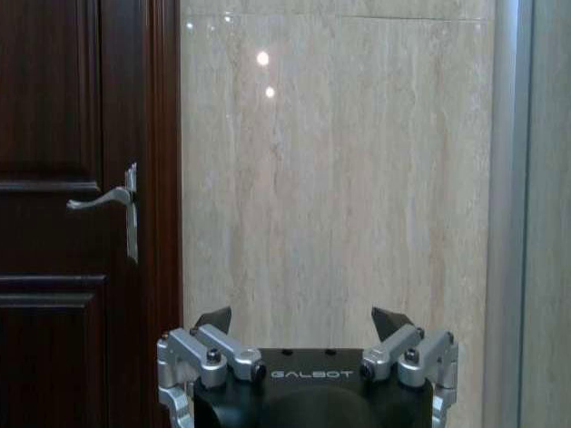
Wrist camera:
### Estimate how far from the lens the spot at x=102, y=218 is. (Unit: inches) Roughly is fine.
Somewhere near 22 inches.

### Does the spot at x=365, y=196 sit beyond the 10 inches mark from the camera? Return a boolean.
true

### What distance is there between the spot at x=308, y=145 and the spot at x=365, y=196 (inches)? Roughly is fine.
My estimate is 4 inches.

### which is nearer, the spot at x=13, y=110 or the spot at x=308, y=145
The spot at x=308, y=145 is nearer.

### please estimate depth for the spot at x=192, y=200
(Unit: inches) Roughly is fine.
Close to 18 inches.

### The spot at x=444, y=136 is how far from the camera (inches)? Roughly is fine.
Looks like 18 inches.

